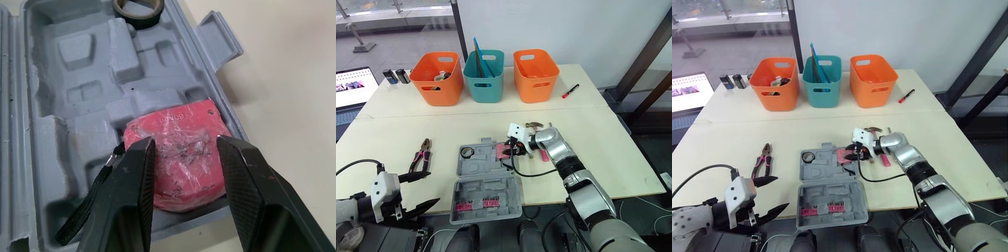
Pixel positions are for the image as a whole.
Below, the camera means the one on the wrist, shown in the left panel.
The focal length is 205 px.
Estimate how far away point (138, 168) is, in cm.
7.0
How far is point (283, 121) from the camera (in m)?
0.134
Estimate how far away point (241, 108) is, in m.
0.139
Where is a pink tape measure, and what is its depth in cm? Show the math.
Position in the image: (181, 158)
Opposite edges: (162, 109), (209, 203)
Apparent size = √((209 − 162)² + (203 − 109)²) = 105 px
Actual size ≈ 5.7 cm
Distance = focal length × actual size ÷ apparent size = 205 × 5.7 ÷ 105 = 11.1 cm
